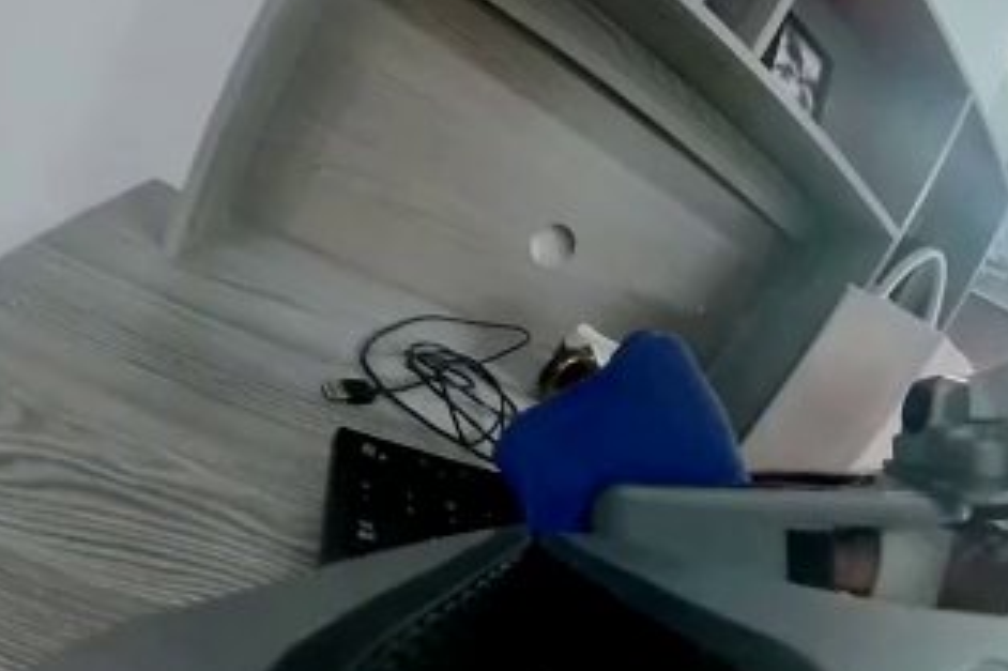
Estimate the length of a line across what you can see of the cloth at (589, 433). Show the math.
Physical span: about 8.6 cm
Opposite edges: (496, 461), (718, 396)
Span in pixels = sqrt((718 - 496)^2 + (461 - 396)^2) = 231 px
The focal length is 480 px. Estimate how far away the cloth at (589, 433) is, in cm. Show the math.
Distance = focal length * physical span / span in pixels = 480 * 8.6 / 231 = 17.9 cm
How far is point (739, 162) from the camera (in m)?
0.519
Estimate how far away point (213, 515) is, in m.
0.155
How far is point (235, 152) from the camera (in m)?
0.326
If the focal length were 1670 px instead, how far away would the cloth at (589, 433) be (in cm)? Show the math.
Distance = focal length * physical span / span in pixels = 1670 * 8.6 / 231 = 62.2 cm
